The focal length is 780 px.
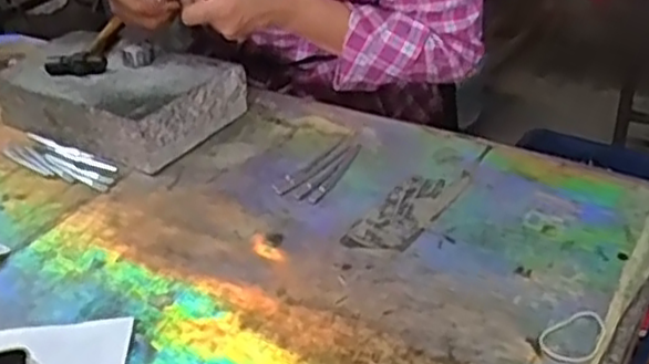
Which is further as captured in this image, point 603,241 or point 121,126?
point 121,126

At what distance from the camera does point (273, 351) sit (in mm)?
560

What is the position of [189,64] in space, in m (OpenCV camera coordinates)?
(-0.141, -0.123, 0.827)

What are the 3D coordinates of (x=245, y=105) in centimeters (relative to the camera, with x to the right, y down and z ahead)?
(-8.5, -8.2, 84.6)

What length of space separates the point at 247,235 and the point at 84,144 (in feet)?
0.760

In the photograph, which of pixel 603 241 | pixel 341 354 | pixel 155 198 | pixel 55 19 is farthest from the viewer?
pixel 55 19

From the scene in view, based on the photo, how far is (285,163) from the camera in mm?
771

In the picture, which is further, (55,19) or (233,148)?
(55,19)

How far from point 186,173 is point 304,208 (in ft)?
0.437

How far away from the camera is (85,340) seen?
22.66 inches

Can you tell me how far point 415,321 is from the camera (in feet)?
1.896

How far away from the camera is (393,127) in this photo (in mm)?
812

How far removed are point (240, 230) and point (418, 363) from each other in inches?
8.29

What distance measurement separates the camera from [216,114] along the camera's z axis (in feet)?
2.691

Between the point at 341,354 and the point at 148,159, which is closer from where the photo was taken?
the point at 341,354

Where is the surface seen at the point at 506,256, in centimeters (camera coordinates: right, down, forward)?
(14.6, 5.9, 62.5)

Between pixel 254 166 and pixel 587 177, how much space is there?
1.028ft

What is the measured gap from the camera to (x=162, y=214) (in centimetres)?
70.6

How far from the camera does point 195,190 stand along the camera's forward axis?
2.425ft

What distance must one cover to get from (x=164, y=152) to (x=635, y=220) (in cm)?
43.7

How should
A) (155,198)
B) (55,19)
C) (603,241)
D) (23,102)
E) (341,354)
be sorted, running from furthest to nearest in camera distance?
(55,19) > (23,102) > (155,198) > (603,241) > (341,354)

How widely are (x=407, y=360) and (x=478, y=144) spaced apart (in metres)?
0.283

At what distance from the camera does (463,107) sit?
168.9 cm
